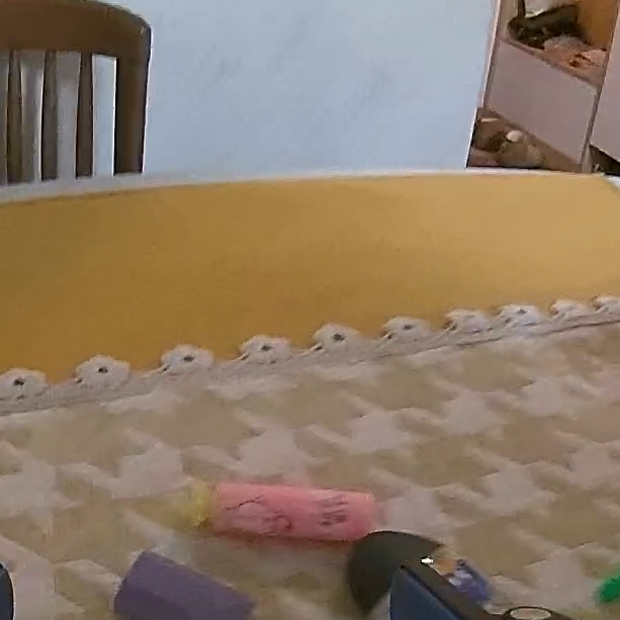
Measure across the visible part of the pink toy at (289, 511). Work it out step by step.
True size ≈ 5.9 cm
Opposite edges: (195, 504), (377, 518)
Size in pixels = √((377 - 195)² + (518 - 504)²) = 183 px
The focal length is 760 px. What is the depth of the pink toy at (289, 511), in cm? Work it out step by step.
Distance = focal length × true size / size in pixels = 760 × 5.9 / 183 = 24.5 cm
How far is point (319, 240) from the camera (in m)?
0.410
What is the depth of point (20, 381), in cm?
30.5
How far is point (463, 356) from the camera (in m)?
0.335
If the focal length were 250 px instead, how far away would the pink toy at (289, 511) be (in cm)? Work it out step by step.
Distance = focal length × true size / size in pixels = 250 × 5.9 / 183 = 8.1 cm
